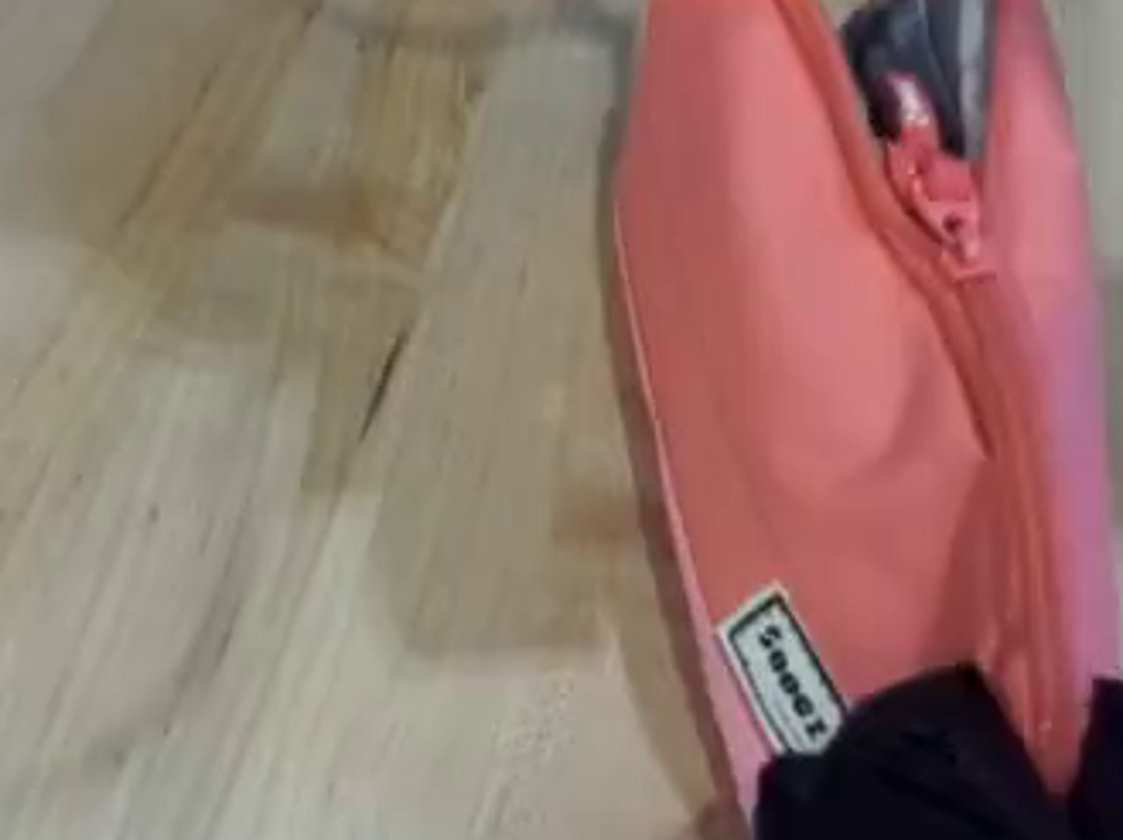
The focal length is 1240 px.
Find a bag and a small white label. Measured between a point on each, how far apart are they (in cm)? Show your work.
Bag: pixel (855, 268), depth ≈ 22.4 cm
Small white label: pixel (793, 698), depth ≈ 22.8 cm
Difference in the image plane ≈ 7.9 cm
Depth difference = 22.8 - 22.4 = 0.4 cm
Total distance = √(difference in the image plane² + depth difference²) = √(7.9² + 0.4²) = 7.9 cm
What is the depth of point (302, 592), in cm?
25.6
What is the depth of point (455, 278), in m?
0.297
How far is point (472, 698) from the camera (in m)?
0.256
